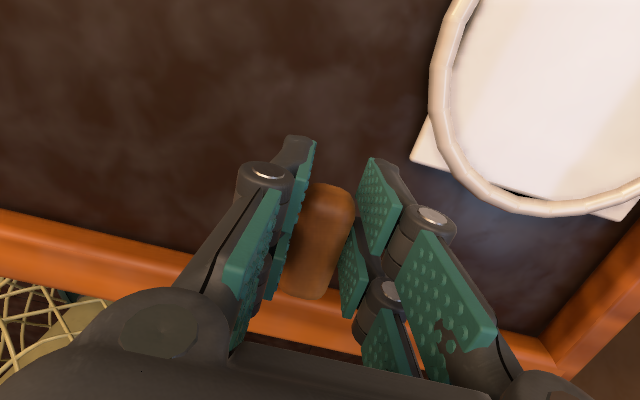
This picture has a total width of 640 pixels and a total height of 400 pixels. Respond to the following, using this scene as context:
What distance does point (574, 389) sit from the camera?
0.047m

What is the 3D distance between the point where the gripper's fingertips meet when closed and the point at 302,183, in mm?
39

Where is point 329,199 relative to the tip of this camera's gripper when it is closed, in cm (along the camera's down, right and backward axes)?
(-0.7, 0.1, 0.5)

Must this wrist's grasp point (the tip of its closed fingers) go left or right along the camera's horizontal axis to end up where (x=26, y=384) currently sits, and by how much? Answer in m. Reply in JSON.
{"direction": "left", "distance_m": 0.028}

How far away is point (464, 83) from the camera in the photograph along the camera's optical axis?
0.224m

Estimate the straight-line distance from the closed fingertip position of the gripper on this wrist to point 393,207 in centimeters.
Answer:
3.9

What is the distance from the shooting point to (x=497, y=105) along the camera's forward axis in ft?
0.756

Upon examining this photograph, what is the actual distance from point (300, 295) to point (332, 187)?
2.02 inches

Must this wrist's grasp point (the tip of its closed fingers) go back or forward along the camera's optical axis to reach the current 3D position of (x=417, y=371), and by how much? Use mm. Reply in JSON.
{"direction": "back", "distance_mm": 49}

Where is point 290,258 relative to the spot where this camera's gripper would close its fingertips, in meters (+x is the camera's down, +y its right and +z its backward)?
(0.018, -0.016, -0.005)

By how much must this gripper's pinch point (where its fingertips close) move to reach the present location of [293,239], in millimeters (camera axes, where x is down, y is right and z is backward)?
(10, -14, -2)

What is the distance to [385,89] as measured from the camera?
0.789ft

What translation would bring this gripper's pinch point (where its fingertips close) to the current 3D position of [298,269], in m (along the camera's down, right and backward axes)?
(0.023, -0.012, -0.005)

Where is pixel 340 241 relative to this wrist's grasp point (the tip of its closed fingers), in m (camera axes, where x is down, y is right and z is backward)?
(0.010, 0.006, 0.000)

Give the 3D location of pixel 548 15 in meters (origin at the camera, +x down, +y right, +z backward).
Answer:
(-0.122, 0.151, -0.205)

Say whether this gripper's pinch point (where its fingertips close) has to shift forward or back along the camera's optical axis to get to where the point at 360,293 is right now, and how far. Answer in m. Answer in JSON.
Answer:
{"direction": "back", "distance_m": 0.019}

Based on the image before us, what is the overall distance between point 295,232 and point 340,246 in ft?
0.065

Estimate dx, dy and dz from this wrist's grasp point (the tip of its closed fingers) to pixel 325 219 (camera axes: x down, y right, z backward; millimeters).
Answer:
(1, -1, 6)

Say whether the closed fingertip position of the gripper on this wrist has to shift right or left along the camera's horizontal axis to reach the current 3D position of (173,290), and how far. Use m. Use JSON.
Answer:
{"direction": "left", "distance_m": 0.023}
